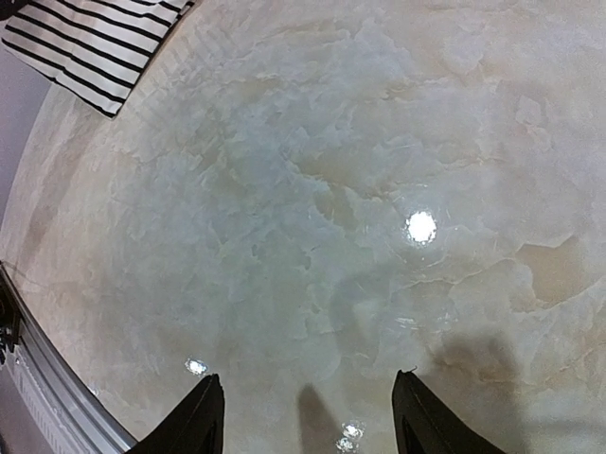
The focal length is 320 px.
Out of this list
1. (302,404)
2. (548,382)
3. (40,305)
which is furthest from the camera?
(40,305)

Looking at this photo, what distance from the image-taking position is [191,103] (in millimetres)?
230

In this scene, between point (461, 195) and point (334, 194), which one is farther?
point (334, 194)

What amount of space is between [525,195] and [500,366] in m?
0.077

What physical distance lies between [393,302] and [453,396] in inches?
2.05

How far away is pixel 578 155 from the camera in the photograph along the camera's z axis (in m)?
0.114

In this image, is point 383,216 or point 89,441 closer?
point 383,216

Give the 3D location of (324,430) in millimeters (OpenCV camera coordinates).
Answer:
(10, 100, 136)

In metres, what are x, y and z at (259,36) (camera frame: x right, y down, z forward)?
(-0.034, -0.145, 0.218)

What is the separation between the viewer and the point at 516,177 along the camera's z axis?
0.126 metres

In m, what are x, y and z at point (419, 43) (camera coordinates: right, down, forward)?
(0.068, -0.107, 0.161)

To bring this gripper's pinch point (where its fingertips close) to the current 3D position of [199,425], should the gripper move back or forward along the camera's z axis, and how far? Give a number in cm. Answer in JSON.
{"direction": "back", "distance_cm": 2.3}

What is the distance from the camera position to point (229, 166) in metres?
0.196

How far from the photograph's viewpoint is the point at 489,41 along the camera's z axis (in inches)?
5.63

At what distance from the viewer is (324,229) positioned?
0.161m

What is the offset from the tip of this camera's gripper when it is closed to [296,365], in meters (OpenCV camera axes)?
(-0.005, 0.017, 0.057)

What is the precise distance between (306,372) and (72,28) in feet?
1.342

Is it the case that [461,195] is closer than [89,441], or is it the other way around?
[461,195]

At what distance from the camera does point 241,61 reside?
21.8 cm

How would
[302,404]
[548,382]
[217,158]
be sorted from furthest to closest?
[217,158] > [302,404] > [548,382]

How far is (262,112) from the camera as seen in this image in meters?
0.196

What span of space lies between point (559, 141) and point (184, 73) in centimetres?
27.7

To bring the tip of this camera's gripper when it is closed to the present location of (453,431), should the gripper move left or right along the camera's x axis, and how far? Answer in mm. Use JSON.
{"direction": "right", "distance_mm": 32}

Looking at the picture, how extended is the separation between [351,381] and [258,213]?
0.335 feet

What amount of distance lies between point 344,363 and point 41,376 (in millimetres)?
369

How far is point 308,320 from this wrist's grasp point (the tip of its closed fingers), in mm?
61

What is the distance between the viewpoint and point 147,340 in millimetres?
196
